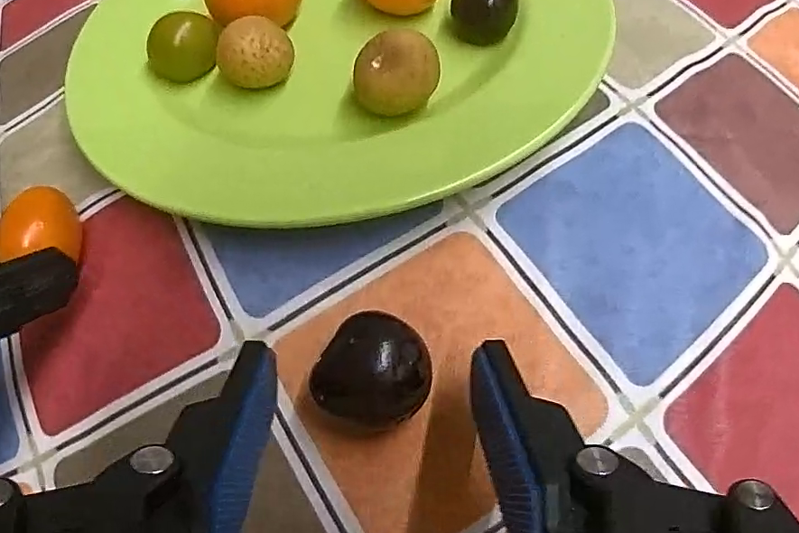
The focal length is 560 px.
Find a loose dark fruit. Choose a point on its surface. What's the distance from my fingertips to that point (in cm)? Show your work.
Where the fingertips would meet: at (377, 358), depth ≈ 12.9 cm
Loose dark fruit: at (372, 368), depth ≈ 11.9 cm
Forward = object depth − fingertip depth = 11.9 − 12.9 = -1.0 cm
Right of the fingertips ≈ -0.1 cm
Down from the fingertips ≈ -0.1 cm
Distance = √(forward² + right² + down²) = √((-1.0)² + (-0.1)² + (-0.1)²) = 1.0 cm
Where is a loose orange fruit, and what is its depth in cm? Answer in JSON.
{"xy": [37, 221], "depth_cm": 14.9}
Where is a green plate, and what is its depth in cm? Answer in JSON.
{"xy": [274, 170], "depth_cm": 16.2}
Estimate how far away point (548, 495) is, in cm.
7.0
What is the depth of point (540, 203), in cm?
16.3
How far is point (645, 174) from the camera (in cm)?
16.5
